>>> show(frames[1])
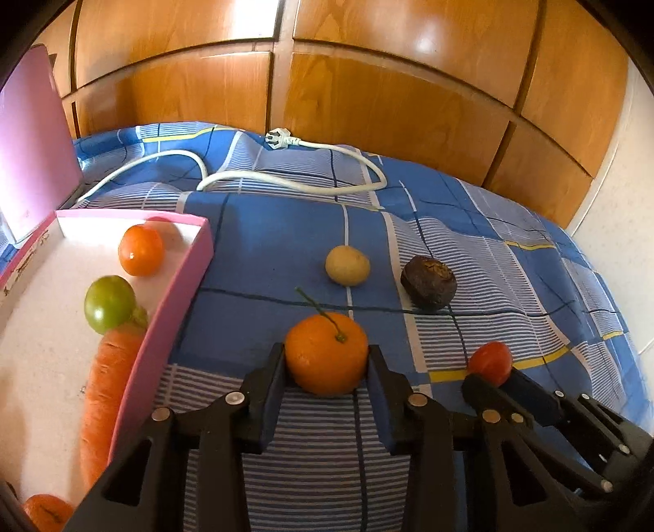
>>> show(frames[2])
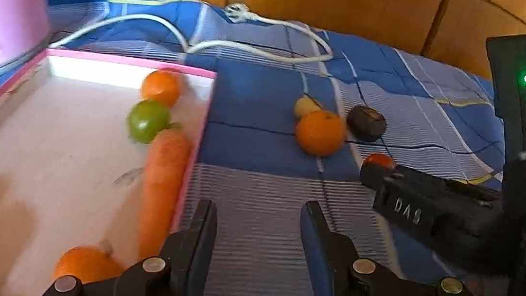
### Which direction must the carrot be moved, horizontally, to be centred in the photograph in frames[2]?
right

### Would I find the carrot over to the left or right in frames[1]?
left

